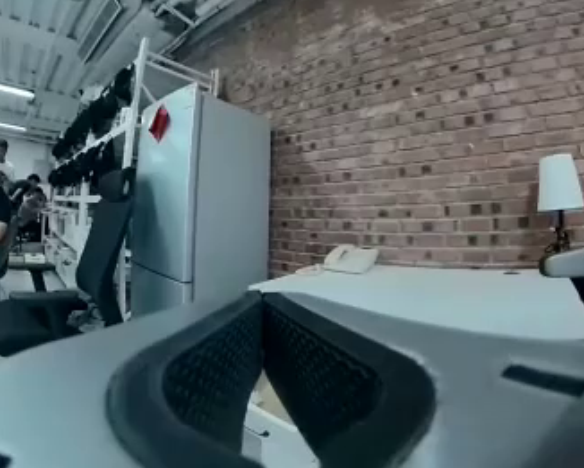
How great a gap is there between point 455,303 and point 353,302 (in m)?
0.267

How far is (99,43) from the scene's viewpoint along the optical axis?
1.773 meters

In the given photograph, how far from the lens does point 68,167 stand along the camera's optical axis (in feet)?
6.272

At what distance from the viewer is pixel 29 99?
96.56 inches

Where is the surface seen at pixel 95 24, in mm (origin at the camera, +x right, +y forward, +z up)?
(-1747, 1535, 1792)

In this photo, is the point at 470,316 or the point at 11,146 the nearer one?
the point at 470,316

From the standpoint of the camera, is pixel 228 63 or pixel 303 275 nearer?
pixel 303 275

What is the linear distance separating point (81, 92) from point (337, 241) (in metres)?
3.127

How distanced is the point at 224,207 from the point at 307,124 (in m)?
0.628

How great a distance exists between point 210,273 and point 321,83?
1098 millimetres

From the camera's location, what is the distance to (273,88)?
1.460m

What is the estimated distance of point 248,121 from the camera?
1253 mm

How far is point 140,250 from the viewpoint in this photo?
3.996ft

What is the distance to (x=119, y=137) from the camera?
1339 mm

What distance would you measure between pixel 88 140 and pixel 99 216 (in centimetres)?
107.2

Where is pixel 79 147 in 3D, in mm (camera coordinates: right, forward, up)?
(-2031, 2022, 729)

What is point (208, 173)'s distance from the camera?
3.524 ft

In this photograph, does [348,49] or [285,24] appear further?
[285,24]

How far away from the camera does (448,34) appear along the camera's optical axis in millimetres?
906

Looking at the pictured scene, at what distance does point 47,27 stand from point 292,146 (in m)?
3.040

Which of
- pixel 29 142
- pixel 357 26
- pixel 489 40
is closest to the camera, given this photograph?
pixel 489 40

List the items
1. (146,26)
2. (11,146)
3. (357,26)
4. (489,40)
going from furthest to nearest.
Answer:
1. (11,146)
2. (146,26)
3. (357,26)
4. (489,40)

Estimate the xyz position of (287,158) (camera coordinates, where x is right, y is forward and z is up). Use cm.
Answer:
(-2.0, 143.6, 40.8)
